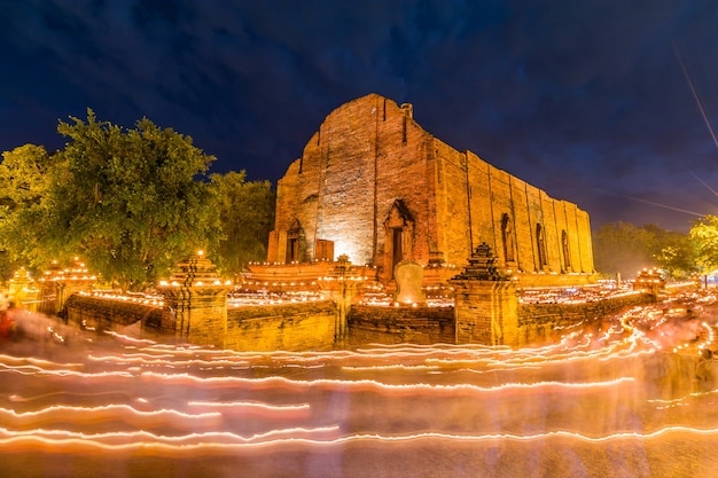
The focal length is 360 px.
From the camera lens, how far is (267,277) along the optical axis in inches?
796

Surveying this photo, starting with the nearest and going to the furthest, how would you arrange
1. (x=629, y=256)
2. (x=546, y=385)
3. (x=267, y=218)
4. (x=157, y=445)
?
1. (x=157, y=445)
2. (x=546, y=385)
3. (x=267, y=218)
4. (x=629, y=256)

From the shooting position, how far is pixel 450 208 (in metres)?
19.8

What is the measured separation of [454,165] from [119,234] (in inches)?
659

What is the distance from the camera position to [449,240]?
1919 cm

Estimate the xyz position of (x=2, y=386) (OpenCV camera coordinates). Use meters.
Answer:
(-3.59, 1.49, 3.65)

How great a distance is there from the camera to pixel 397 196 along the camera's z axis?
2027 centimetres

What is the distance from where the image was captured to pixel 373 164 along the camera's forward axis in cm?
2173

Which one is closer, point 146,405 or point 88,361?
point 146,405

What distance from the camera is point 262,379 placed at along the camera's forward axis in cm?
413

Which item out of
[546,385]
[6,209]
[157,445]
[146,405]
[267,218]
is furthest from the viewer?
[267,218]

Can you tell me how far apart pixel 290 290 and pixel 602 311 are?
13.4 meters

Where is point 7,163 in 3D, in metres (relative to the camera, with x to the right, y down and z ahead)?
(-17.72, -3.82, 18.25)

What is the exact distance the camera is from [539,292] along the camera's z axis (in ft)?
67.1

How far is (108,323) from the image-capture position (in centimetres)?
968

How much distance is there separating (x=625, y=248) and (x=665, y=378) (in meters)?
70.7

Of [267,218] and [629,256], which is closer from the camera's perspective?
[267,218]

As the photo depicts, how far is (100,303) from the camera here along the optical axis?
413 inches

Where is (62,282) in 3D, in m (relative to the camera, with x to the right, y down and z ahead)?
(-10.82, 1.59, 13.21)

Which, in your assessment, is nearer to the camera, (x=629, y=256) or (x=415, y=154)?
(x=415, y=154)

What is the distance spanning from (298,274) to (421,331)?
11042 millimetres

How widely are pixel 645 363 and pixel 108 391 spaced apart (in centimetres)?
691

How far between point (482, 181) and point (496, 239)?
12.6ft
